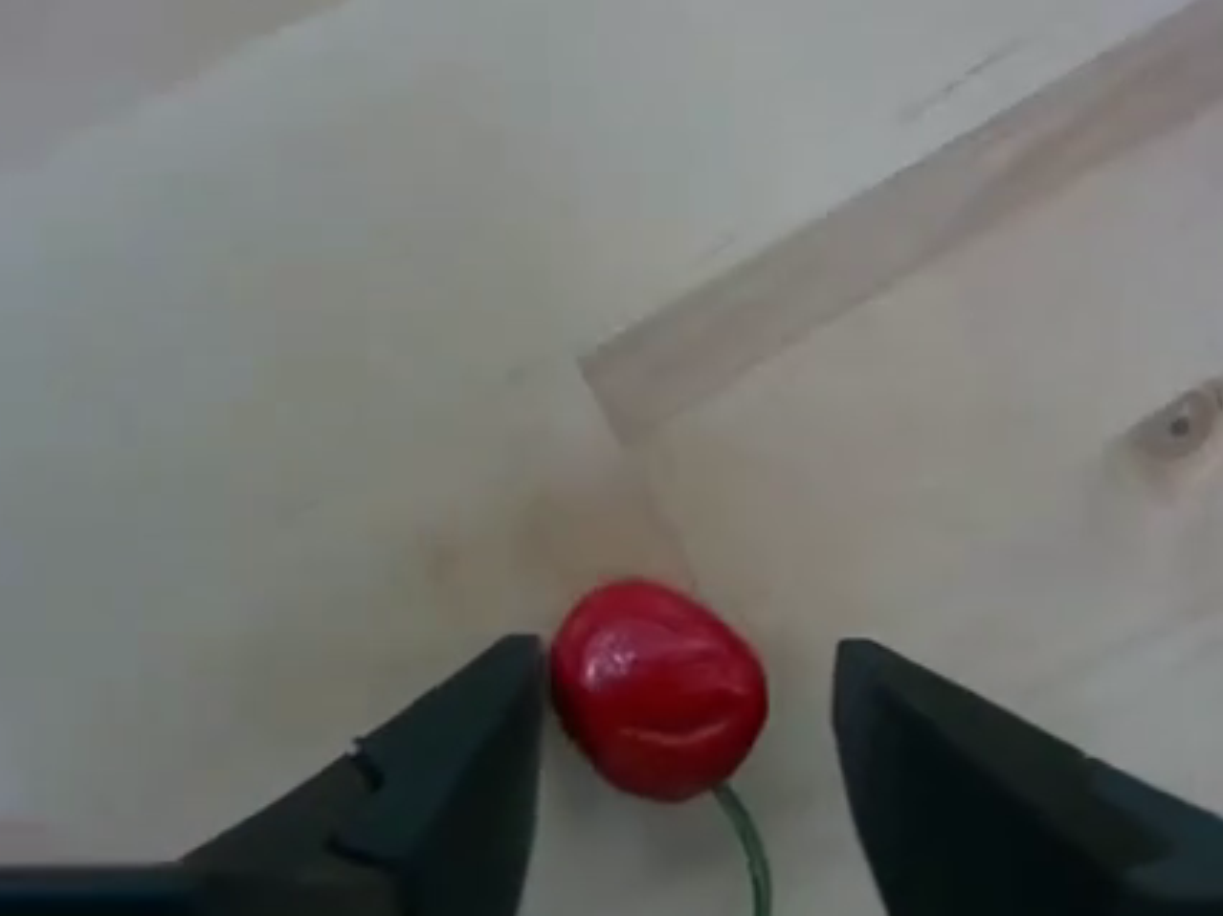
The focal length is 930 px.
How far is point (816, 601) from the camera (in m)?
0.117
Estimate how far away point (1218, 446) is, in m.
0.125
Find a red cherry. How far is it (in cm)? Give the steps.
Pixel: (658, 673)
Opposite edges: (569, 618), (739, 763)
Size in the image = sqrt((739 - 569)**2 + (763 - 618)**2) = 223 px
True size ~ 2.4 cm
Depth = focal length * true size / size in the image = 930 * 2.4 / 223 = 10.0 cm
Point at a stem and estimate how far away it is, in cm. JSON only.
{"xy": [733, 808], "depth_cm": 11.9}
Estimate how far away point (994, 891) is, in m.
0.071
